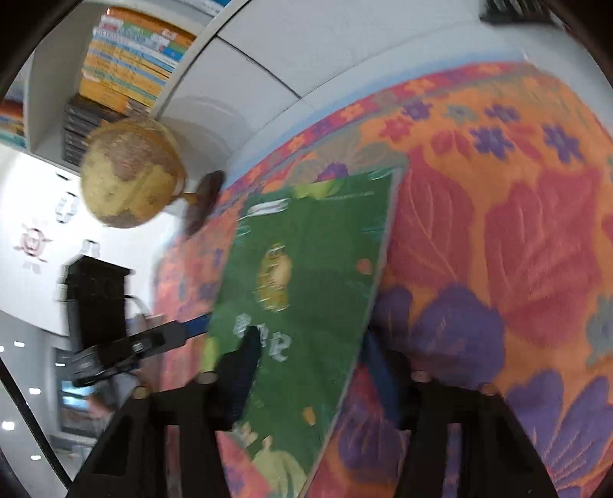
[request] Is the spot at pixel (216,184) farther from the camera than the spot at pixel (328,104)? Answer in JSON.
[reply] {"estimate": true}
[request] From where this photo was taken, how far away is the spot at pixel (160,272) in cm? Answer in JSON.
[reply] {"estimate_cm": 45.0}
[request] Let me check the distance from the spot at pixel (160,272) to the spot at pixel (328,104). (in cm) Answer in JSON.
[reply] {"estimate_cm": 46.3}
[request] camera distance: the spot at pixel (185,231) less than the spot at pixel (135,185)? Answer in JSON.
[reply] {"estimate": false}
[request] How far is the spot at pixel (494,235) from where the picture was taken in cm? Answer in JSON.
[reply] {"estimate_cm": 9.2}
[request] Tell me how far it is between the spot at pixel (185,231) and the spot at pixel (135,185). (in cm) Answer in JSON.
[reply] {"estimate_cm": 14.6}
